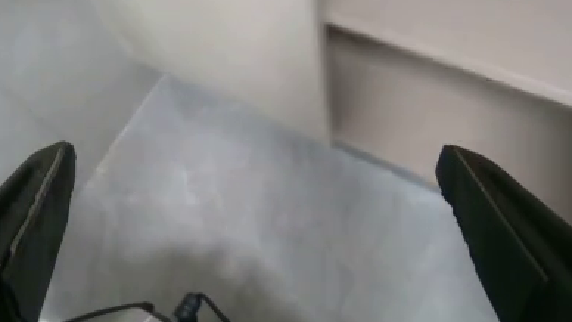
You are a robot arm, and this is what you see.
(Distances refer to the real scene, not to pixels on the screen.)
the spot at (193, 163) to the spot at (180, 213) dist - 10 cm
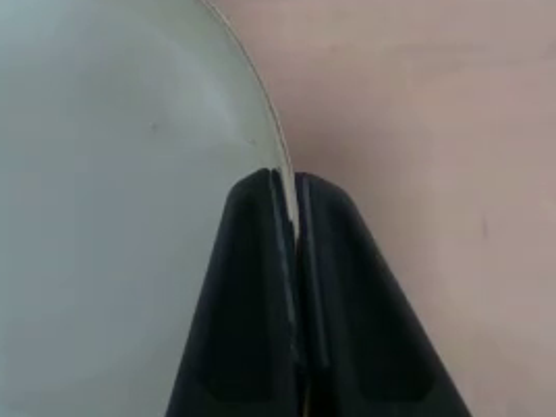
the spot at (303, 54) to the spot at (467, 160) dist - 6 cm
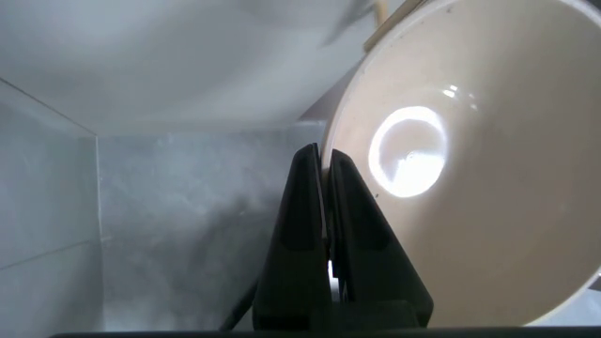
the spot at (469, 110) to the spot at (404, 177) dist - 5 cm
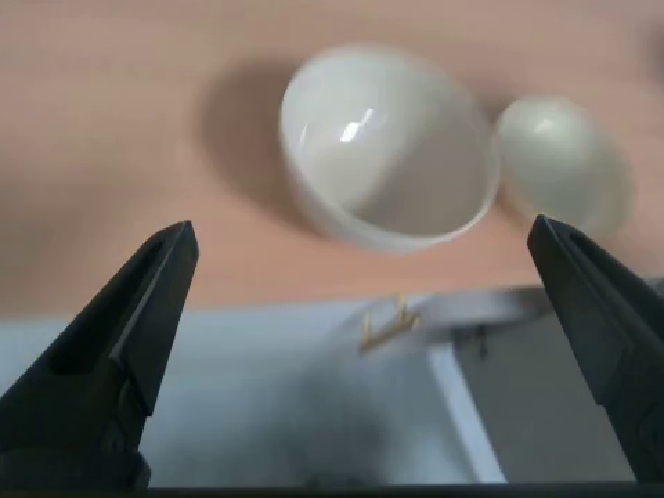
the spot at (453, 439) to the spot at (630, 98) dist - 85 cm
